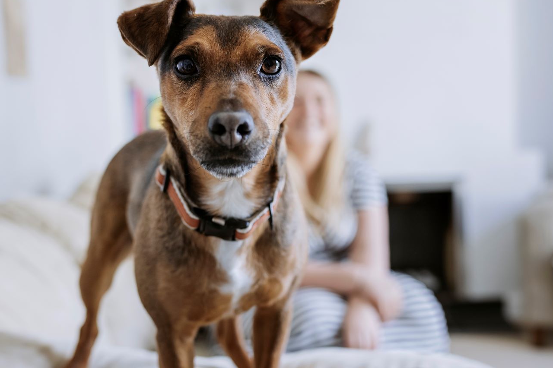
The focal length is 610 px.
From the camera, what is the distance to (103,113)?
3887mm

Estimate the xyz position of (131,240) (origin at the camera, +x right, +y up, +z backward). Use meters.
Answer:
(-0.27, -0.11, -1.14)

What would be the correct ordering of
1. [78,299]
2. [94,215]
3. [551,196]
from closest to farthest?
[94,215], [78,299], [551,196]

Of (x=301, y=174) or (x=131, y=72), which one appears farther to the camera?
(x=131, y=72)

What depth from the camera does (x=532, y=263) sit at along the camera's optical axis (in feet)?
10.2

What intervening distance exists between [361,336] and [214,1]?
3.87 meters

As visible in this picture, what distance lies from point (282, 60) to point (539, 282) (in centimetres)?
269

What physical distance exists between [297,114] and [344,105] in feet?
7.53

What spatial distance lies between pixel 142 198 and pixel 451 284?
3171 mm

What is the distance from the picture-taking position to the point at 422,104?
4.06 m

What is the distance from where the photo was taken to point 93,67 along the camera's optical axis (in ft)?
12.3

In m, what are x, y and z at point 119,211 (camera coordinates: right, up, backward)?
(-0.28, -0.05, -1.10)

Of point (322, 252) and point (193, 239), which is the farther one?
point (322, 252)

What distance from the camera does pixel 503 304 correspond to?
3826 millimetres

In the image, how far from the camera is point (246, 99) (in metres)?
0.77

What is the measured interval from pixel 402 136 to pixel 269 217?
10.9 feet

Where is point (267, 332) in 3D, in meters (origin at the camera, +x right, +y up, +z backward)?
(-0.01, -0.24, -0.98)

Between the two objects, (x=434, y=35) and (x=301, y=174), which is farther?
(x=434, y=35)

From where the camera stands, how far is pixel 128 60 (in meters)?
4.45

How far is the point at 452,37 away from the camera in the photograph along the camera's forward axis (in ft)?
13.2

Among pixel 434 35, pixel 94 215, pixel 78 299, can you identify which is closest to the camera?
pixel 94 215

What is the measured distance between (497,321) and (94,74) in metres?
2.93

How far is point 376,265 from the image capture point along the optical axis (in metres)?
1.87
